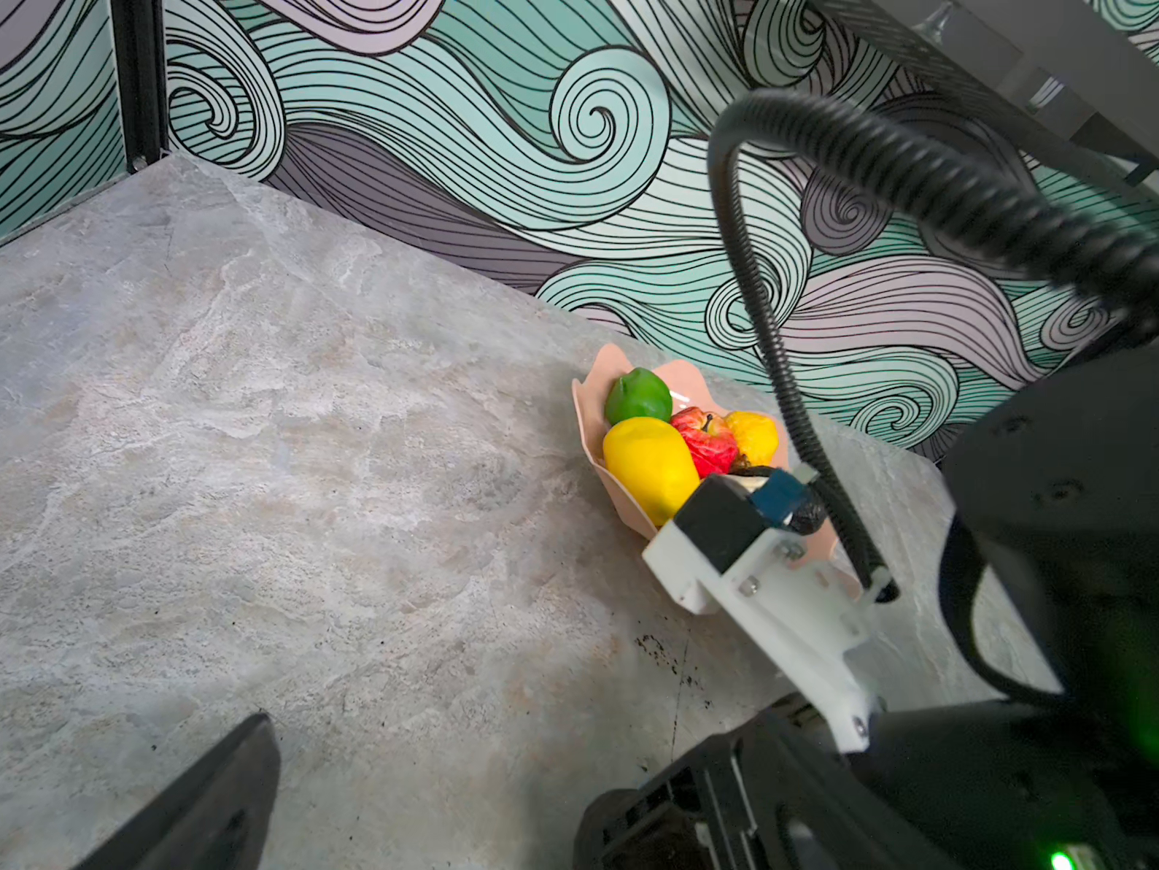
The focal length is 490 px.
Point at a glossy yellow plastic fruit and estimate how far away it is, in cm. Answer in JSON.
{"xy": [649, 463], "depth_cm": 33.4}
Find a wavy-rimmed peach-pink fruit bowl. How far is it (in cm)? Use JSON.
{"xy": [683, 378], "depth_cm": 48.2}
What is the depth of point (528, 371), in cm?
49.4
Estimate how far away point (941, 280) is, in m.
0.644
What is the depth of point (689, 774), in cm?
15.1
